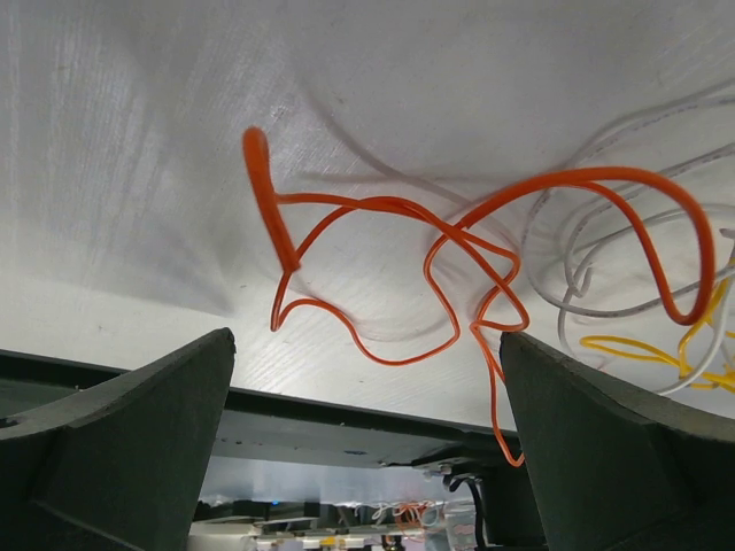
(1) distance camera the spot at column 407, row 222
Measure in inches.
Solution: around 4.4 inches
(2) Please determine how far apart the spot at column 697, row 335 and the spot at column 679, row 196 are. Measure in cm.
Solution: around 10.3 centimeters
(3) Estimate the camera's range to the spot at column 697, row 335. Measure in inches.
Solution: around 6.9 inches
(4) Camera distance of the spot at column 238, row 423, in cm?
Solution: around 28.2 centimeters
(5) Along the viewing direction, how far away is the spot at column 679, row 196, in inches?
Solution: around 4.0 inches
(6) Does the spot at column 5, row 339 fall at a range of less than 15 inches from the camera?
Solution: yes
